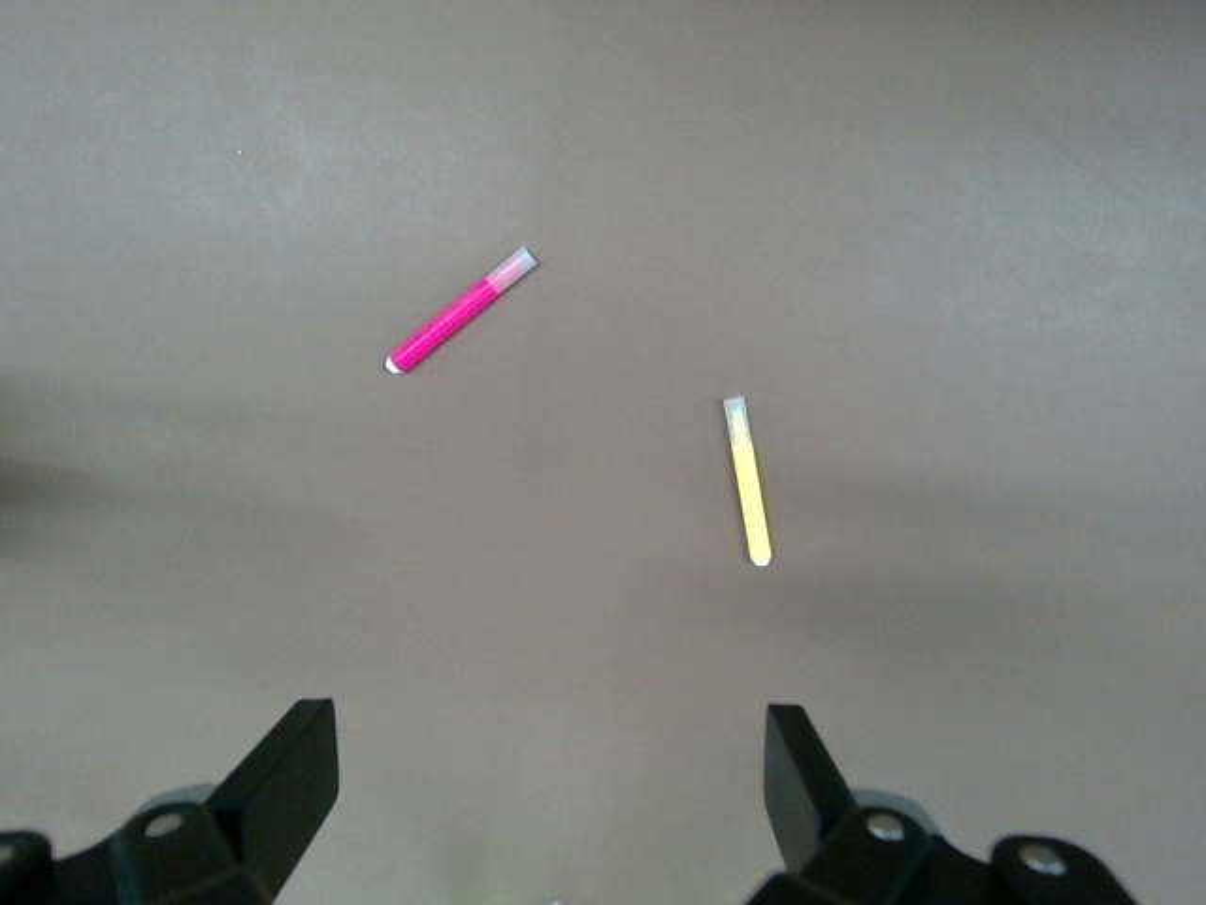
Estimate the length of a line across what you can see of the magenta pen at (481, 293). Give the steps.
True size ≈ 13.5 cm
Edge pixels: (389, 371), (531, 252)
Apparent size = √((531 - 389)² + (371 - 252)²) = 185 px
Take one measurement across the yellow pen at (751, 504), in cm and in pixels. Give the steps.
True size ≈ 13.2 cm
Edge pixels: (734, 399), (762, 566)
Apparent size = √((762 - 734)² + (566 - 399)²) = 169 px
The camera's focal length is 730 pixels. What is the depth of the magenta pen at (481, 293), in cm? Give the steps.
Distance from the camera = focal length × true size / apparent size = 730 × 13.5 / 185 = 53.3 cm
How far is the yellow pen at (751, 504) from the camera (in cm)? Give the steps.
Distance from the camera = focal length × true size / apparent size = 730 × 13.2 / 169 = 57.0 cm
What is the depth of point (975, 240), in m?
0.520
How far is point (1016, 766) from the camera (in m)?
0.607
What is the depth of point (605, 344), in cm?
54.0
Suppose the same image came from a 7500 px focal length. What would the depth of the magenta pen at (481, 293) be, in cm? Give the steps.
Distance from the camera = focal length × true size / apparent size = 7500 × 13.5 / 185 = 547.3 cm
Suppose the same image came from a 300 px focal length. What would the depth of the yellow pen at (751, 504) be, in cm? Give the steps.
Distance from the camera = focal length × true size / apparent size = 300 × 13.2 / 169 = 23.4 cm
